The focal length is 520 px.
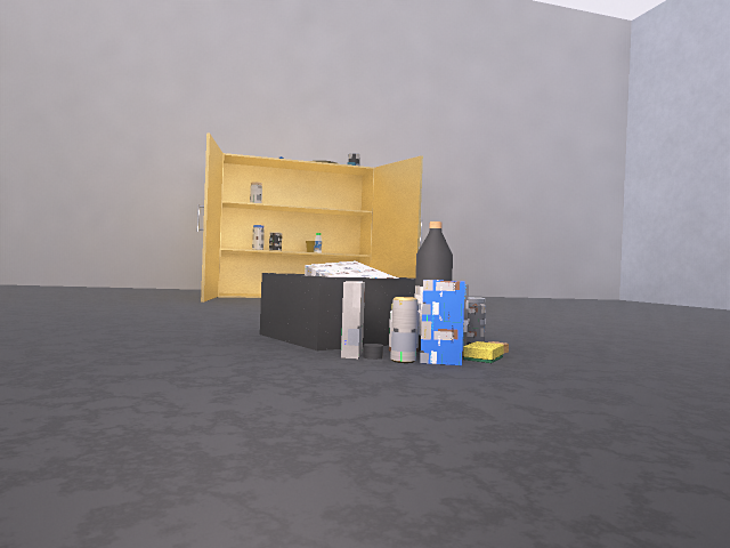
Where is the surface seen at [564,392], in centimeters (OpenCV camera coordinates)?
(33.0, 19.6, 86.0)

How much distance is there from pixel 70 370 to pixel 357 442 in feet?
1.910

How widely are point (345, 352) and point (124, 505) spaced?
71.0 cm

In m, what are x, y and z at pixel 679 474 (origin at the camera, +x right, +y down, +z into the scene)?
(0.311, 0.198, 0.514)

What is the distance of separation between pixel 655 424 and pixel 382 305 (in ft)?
2.323

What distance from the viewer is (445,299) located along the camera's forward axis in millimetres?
1070

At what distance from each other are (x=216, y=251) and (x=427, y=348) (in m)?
1.991

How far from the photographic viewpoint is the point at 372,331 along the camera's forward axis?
128.1cm

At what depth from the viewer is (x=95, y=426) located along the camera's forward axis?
592 millimetres

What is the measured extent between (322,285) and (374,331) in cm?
19.3

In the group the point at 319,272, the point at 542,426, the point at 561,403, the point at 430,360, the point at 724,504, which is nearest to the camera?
the point at 724,504

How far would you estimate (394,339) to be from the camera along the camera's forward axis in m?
1.076

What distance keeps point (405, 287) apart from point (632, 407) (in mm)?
658

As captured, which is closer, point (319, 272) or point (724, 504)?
point (724, 504)

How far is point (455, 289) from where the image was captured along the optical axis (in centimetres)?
106.7

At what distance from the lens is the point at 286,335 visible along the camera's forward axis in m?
1.302

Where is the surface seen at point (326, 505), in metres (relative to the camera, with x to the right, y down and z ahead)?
(-0.031, 0.186, 0.418)

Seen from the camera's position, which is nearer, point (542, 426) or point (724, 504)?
point (724, 504)

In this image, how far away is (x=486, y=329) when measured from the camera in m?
1.781

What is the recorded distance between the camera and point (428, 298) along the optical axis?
1074 millimetres

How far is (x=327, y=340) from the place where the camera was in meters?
1.203

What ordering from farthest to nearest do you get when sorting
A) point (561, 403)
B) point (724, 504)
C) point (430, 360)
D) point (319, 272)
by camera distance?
point (319, 272), point (430, 360), point (561, 403), point (724, 504)

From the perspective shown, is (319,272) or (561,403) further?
(319,272)
